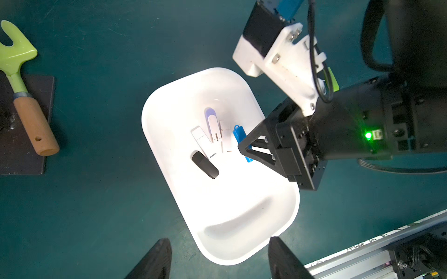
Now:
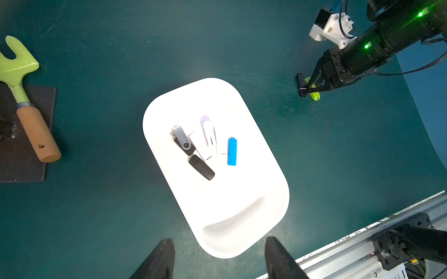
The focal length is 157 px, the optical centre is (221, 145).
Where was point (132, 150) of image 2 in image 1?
[132, 144]
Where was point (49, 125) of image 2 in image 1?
[47, 117]
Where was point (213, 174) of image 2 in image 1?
[217, 172]
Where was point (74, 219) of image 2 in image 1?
[73, 214]
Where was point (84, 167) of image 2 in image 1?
[83, 161]
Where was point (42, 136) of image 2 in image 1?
[39, 128]
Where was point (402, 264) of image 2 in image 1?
[420, 276]
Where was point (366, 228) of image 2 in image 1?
[382, 236]
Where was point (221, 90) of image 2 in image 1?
[227, 80]
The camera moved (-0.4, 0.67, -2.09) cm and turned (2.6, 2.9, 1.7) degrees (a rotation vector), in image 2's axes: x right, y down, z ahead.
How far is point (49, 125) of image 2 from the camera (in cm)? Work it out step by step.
Match in image 1: (47, 117)
Lens distortion: small
Corrected for the turn = (47, 117) rotated by (-2.6, -2.9, -1.7) degrees = (29, 128)
Parallax in x = 29 - 49 = -20 px
Pixels from centre = 29 - 221 = -192 px
Depth = (focal length * move right - pixels from centre * move ahead) / parallax = (157 * (-0.4) - (-192) * (-2.09)) / (-20) = (-62.8 - 401.28) / (-20) = -464.08 / (-20) = 23.2 cm
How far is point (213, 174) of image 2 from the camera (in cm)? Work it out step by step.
Match in image 1: (217, 172)
Lens distortion: small
Corrected for the turn = (217, 172) rotated by (-2.6, -2.9, -1.7) degrees = (210, 180)
Parallax in y = 180 - 174 = 6 px, too small to triangulate
Depth by eye ≈ 28.1 cm
